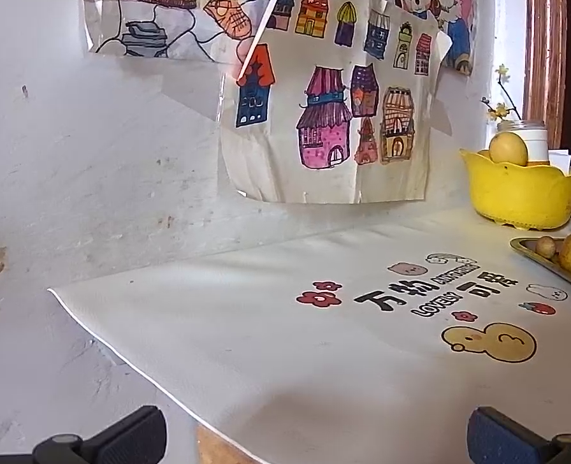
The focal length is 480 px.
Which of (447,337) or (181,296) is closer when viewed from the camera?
(447,337)

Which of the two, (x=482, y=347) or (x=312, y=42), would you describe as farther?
(x=312, y=42)

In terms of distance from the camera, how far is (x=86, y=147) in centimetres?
33.5

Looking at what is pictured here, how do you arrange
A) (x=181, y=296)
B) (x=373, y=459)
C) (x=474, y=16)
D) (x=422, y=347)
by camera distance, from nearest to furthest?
(x=373, y=459) < (x=422, y=347) < (x=181, y=296) < (x=474, y=16)

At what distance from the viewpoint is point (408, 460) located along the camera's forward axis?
0.166m

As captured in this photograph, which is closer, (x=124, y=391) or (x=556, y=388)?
(x=556, y=388)

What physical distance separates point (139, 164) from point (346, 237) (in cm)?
25.3

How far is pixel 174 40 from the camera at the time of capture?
366 mm

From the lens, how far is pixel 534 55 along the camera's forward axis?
28.20 inches

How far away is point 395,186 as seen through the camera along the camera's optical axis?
614 mm

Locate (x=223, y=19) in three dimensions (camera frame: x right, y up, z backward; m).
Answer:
(-0.057, 0.191, -0.392)

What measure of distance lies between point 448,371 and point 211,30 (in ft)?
1.088

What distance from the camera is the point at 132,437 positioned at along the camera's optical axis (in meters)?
0.108

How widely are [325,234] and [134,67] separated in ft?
0.916

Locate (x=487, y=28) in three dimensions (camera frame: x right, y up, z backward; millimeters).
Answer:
(348, 375, -735)

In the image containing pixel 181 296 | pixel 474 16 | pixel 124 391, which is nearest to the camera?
pixel 181 296

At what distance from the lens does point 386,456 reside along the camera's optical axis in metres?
0.169

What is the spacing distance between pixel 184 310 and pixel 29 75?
204 mm

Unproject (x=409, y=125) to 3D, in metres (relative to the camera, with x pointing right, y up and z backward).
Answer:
(0.165, 0.148, -0.616)

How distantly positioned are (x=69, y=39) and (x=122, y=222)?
0.153m

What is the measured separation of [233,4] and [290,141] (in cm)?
15.0

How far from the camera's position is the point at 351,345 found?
268mm

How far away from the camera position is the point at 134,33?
33.9 cm
